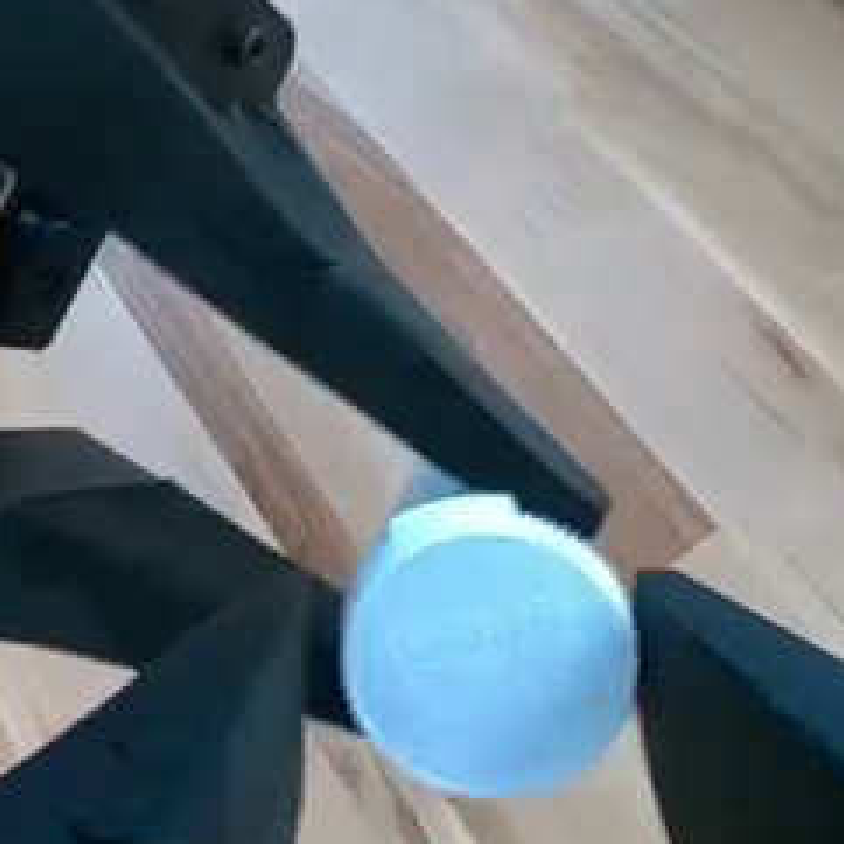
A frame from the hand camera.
Q: How wide is the white cap, for grasping purposes? I need it in cm. Digits only.
A: 2.8
Q: Where along the depth axis is the white cap, counting from the camera? I need it in cm. Digits only.
A: 10.3
